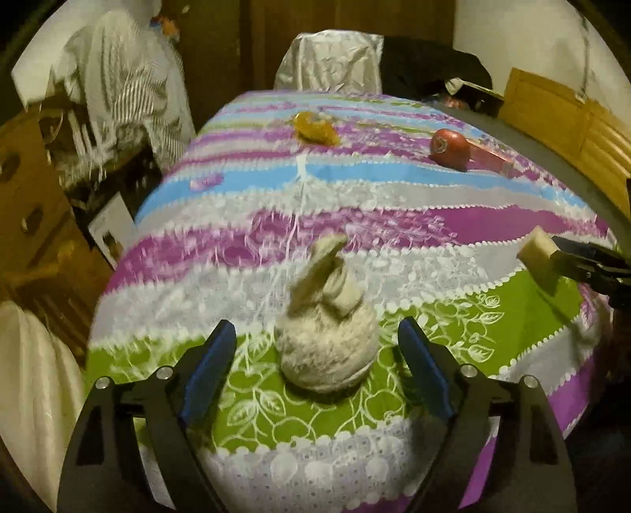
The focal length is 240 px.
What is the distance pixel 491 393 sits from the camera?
54 millimetres

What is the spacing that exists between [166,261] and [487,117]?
1823mm

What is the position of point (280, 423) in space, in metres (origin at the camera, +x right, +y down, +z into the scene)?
(-0.016, 0.070, 0.088)

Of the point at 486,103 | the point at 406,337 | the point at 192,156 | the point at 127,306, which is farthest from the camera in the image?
the point at 486,103

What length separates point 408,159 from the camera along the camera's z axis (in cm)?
33.6

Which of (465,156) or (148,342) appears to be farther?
(465,156)

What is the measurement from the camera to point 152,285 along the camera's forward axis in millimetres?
140

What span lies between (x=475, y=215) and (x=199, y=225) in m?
0.281

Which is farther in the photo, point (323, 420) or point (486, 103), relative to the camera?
point (486, 103)

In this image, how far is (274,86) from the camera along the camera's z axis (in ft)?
5.085

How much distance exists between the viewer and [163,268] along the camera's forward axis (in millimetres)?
154

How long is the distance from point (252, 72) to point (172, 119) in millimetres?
875

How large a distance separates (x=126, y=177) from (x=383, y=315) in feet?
3.585

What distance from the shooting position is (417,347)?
0.090 metres

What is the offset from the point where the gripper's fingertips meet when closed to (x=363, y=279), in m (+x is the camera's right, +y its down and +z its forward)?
(0.030, -0.023, 0.023)

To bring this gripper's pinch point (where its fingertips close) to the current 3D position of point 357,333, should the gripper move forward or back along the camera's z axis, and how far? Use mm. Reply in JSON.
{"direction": "back", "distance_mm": 40}

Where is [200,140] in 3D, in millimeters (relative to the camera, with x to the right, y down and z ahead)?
(-227, -236, 388)

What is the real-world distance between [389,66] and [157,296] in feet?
6.502

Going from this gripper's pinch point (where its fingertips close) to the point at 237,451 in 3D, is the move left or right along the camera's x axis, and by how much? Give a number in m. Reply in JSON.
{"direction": "left", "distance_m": 0.034}

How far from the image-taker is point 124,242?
75.0 cm

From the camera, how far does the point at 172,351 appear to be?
0.107m

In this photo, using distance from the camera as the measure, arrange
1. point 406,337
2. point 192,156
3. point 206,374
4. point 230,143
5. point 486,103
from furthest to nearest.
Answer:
point 486,103 > point 230,143 > point 192,156 > point 406,337 > point 206,374

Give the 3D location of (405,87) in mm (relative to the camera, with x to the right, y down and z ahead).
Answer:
(644, -1278, 1342)

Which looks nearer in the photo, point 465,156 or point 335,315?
point 335,315

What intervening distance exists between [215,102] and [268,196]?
246.2 centimetres

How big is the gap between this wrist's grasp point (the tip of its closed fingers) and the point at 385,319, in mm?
39

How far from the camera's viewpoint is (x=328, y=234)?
18.6cm
